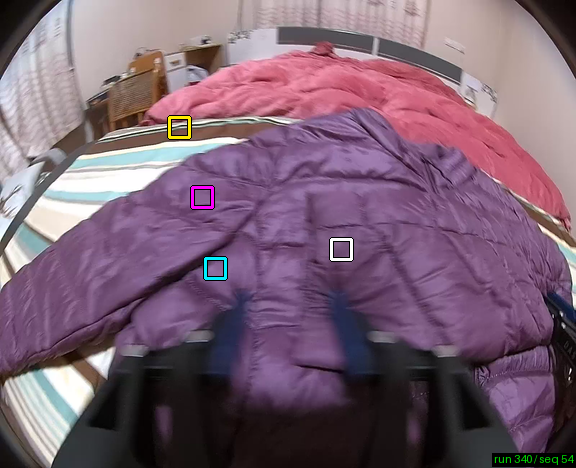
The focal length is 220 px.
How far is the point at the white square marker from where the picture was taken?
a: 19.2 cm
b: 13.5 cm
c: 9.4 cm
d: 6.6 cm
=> b
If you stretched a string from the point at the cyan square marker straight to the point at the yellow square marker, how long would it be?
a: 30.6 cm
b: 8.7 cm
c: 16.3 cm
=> a
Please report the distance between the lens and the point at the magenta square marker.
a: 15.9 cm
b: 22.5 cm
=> a
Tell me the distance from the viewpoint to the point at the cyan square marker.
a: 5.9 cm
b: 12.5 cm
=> b
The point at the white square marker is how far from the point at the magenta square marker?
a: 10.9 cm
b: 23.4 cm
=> a
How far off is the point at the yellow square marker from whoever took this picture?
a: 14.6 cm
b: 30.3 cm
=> b
